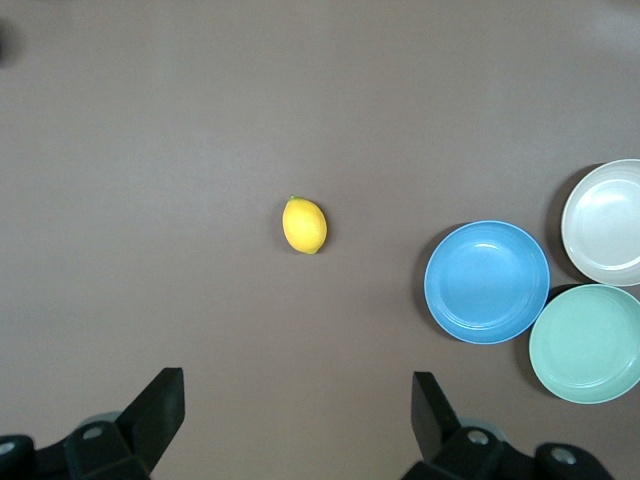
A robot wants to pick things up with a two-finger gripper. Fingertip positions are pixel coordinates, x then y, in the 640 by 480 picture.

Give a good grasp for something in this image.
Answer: [[277, 225], [332, 226]]

